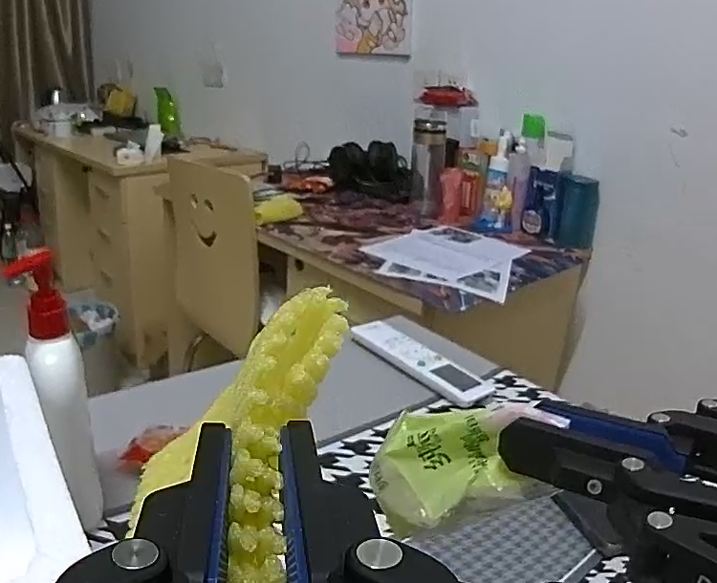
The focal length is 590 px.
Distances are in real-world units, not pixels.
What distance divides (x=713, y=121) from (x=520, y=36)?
0.493m

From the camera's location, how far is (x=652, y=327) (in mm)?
1161

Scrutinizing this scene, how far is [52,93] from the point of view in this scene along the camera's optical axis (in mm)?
3073

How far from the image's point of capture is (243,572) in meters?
0.111

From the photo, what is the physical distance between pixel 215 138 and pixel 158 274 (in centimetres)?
74.0

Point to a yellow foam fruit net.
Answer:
(269,435)

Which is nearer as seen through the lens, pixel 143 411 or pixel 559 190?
pixel 143 411

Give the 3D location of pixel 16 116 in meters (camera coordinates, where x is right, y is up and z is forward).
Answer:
(-2.095, 1.116, 3.112)

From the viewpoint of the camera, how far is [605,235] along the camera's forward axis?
1.212 m

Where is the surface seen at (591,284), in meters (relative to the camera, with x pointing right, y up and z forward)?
(0.527, 0.015, 1.256)

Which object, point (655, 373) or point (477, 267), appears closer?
point (477, 267)

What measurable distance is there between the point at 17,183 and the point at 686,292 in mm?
2967

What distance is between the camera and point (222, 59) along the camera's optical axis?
217.5cm

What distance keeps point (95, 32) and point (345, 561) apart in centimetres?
386.1

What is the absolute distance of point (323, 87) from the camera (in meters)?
1.772

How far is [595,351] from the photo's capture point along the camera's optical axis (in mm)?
1275

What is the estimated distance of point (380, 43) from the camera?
5.118 ft

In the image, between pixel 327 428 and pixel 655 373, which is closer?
pixel 327 428
